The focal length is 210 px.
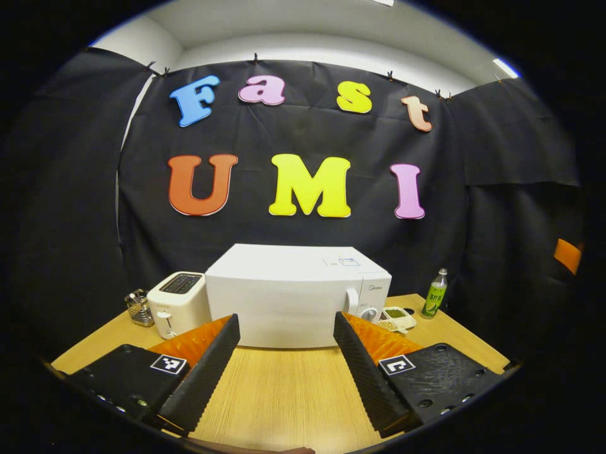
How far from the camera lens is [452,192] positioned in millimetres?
900

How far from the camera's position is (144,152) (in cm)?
66.6

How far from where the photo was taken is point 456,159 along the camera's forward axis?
88.6cm

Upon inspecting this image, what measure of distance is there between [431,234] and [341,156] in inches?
25.13

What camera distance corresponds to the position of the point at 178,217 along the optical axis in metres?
0.739

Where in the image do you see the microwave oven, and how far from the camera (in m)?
(296,296), 0.385 m

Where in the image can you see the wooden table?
(280, 397)

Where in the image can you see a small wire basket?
(139, 308)

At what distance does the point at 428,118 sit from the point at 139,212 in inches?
64.46

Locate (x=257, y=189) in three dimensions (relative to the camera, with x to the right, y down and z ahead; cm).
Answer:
(-18.7, -17.6, 80.0)

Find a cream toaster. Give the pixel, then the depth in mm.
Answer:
(178,304), 344 mm

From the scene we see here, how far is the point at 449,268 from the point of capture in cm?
92.2

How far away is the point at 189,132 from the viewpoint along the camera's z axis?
0.716 m

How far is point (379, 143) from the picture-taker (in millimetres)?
841

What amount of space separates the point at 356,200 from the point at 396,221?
0.220 meters

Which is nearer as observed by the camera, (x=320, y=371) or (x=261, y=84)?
(x=320, y=371)

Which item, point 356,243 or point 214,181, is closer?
point 214,181

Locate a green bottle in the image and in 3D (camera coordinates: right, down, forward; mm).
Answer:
[435,293], at (449, 248, 535)

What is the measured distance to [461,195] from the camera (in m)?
0.911

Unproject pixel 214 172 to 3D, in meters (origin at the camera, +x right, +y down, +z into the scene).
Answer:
(-0.366, -0.262, 0.760)

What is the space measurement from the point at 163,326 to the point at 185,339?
0.401 meters

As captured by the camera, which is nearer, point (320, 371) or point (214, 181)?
point (320, 371)
